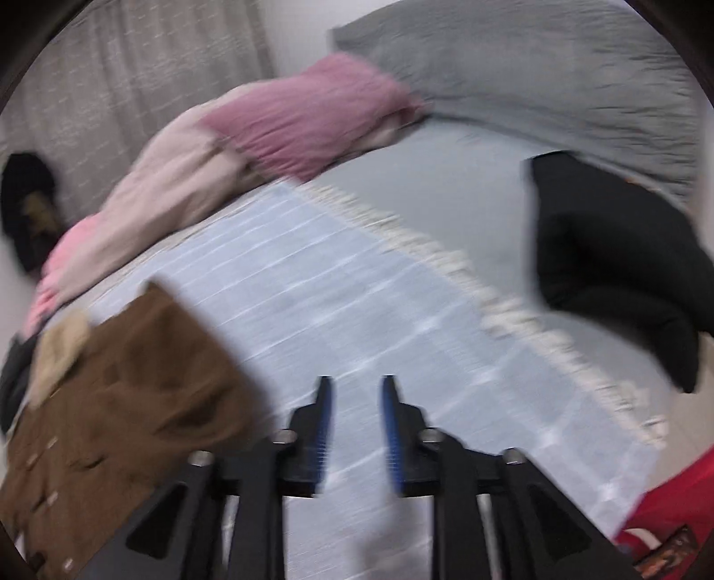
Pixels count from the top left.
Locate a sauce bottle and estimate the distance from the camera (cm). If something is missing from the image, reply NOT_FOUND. NOT_FOUND
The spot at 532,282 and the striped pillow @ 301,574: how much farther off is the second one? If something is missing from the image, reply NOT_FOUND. NOT_FOUND
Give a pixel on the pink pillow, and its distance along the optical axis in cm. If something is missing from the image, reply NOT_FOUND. 308,125, 58.1 cm
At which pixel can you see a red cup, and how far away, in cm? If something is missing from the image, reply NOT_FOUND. NOT_FOUND
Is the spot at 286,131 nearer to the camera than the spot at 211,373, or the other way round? Should be the spot at 211,373.
